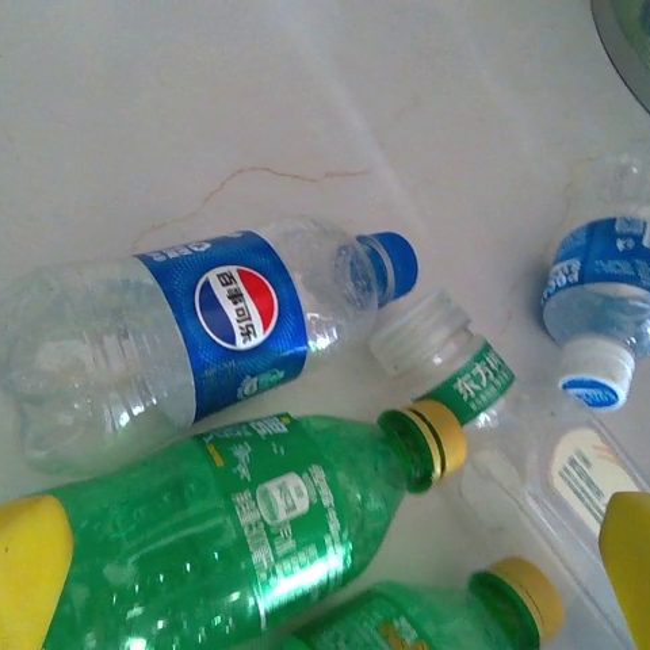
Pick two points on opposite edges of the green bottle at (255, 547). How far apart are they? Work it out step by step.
Actual size ~ 5.5 cm
Endpoints: (212, 431), (283, 620)
Size in pixels = sqrt((283 - 212)**2 + (620 - 431)**2) = 202 px
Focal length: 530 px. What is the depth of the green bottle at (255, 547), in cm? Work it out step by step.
Depth = focal length * actual size / size in pixels = 530 * 5.5 / 202 = 14.4 cm
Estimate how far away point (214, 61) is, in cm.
25.8
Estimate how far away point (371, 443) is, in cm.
17.8
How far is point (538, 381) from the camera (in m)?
0.278
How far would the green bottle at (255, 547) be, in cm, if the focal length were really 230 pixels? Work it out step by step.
Depth = focal length * actual size / size in pixels = 230 * 5.5 / 202 = 6.3 cm
